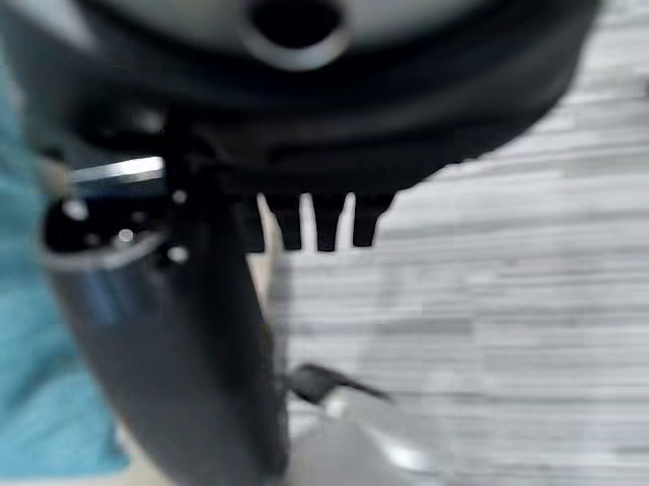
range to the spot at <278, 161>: 0.061 m.
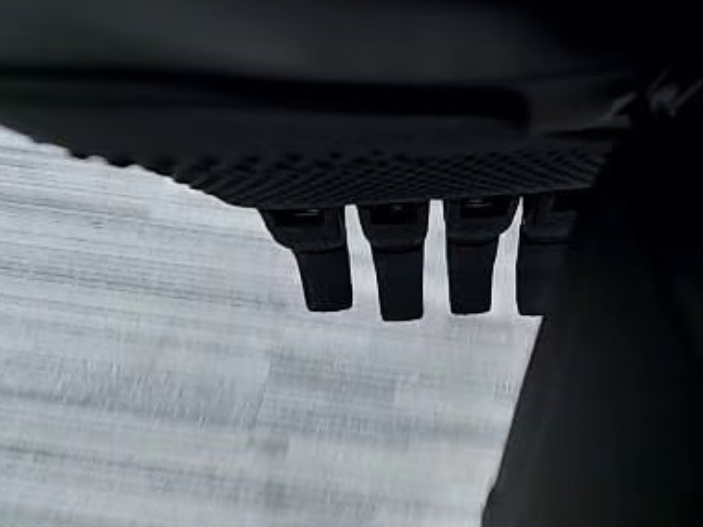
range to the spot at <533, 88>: 0.058 m.
